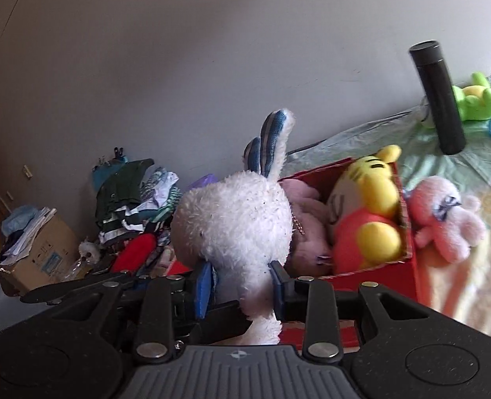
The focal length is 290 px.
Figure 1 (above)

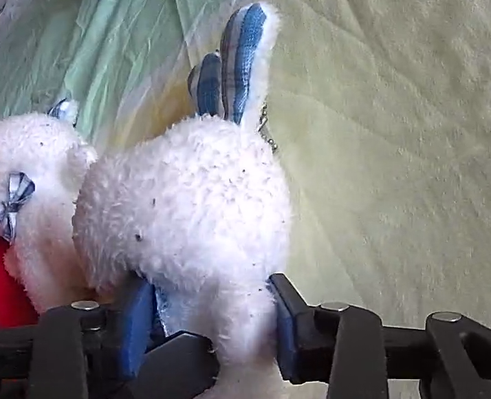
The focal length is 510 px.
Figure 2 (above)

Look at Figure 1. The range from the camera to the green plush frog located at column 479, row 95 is 0.43m.
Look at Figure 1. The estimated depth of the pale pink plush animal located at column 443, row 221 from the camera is 0.31m.
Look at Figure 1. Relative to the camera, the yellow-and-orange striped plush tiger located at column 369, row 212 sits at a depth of 0.27m.
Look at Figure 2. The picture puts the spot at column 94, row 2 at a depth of 0.40m.
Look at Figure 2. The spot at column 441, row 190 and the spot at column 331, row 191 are 0.04m apart.
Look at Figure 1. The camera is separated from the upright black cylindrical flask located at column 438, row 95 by 0.41m.
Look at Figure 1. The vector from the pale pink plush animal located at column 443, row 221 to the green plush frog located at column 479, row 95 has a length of 0.36m.
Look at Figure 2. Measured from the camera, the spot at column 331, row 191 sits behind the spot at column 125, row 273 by 0.06m.
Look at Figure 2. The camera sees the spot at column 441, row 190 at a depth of 0.16m.
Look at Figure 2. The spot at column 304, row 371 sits 0.10m from the camera.
